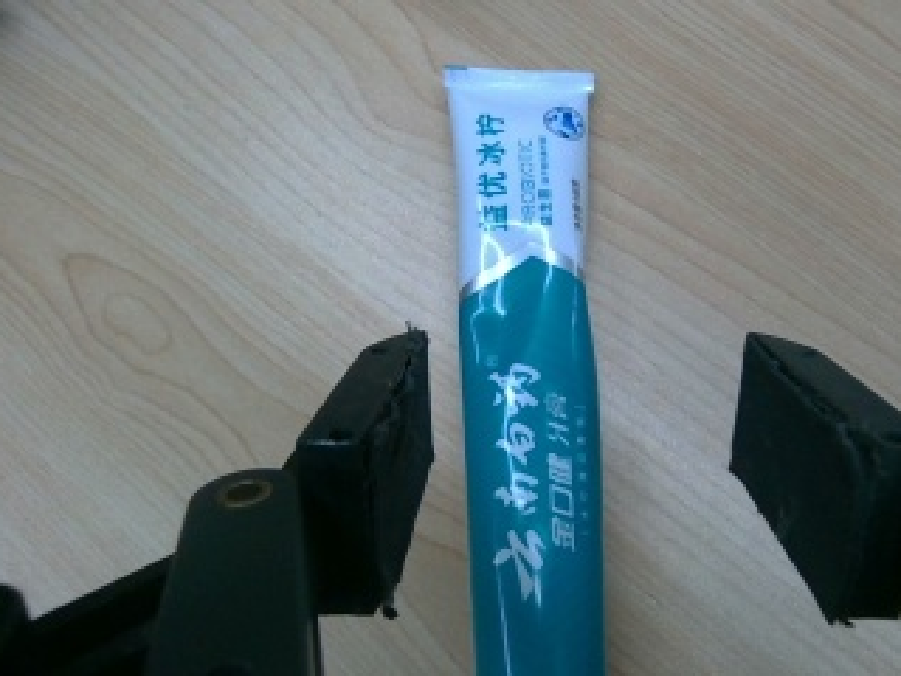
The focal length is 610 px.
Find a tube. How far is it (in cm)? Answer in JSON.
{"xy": [516, 108], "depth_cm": 17.6}
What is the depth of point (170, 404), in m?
0.171
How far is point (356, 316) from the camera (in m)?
0.177
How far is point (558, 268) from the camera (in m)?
0.159
